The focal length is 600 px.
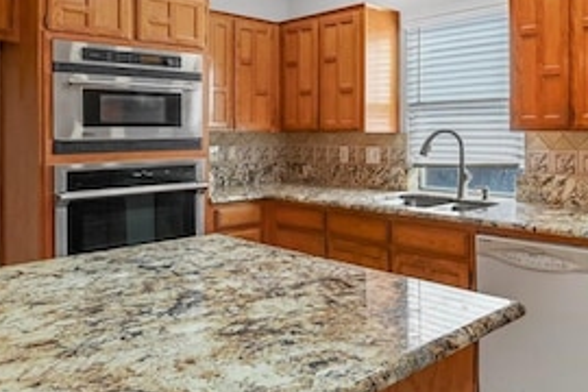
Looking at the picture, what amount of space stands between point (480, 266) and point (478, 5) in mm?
1633

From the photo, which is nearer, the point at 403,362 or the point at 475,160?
the point at 403,362

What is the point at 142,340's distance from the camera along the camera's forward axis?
3.99 feet

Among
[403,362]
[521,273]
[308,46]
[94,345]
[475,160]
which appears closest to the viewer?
[403,362]

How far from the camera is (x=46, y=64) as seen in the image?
327cm

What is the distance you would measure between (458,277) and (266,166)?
2302mm

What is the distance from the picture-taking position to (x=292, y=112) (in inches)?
175

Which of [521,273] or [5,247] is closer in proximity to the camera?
[521,273]

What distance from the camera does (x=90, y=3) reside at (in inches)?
134

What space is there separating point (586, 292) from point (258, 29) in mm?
3013

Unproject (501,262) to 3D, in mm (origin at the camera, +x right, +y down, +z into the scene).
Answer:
(947, 301, 2609)

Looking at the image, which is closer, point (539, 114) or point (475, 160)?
point (539, 114)

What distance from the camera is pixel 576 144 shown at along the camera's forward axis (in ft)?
9.57

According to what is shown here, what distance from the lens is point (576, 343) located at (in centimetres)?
236

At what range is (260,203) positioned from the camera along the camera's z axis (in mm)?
4100

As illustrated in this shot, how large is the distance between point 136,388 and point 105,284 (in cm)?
70

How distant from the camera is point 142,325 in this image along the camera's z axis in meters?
1.31

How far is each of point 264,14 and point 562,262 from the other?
322 centimetres

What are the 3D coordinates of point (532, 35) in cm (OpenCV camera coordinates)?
(118, -79, 274)

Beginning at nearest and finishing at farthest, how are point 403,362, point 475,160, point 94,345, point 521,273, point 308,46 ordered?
1. point 403,362
2. point 94,345
3. point 521,273
4. point 475,160
5. point 308,46

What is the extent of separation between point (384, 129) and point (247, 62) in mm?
1142

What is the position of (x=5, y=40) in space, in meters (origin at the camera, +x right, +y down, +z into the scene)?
(-1.48, -0.85, 3.53)

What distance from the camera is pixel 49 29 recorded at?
3.28 m
